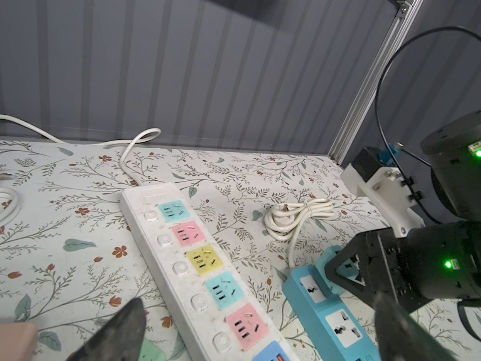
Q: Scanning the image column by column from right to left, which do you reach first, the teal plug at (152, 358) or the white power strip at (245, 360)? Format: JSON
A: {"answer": "the white power strip"}
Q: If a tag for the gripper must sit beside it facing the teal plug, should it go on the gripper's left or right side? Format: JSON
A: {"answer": "left"}
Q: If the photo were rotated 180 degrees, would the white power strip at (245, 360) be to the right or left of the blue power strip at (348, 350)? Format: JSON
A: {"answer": "right"}
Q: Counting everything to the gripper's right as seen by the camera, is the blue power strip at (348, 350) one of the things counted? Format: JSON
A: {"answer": "yes"}
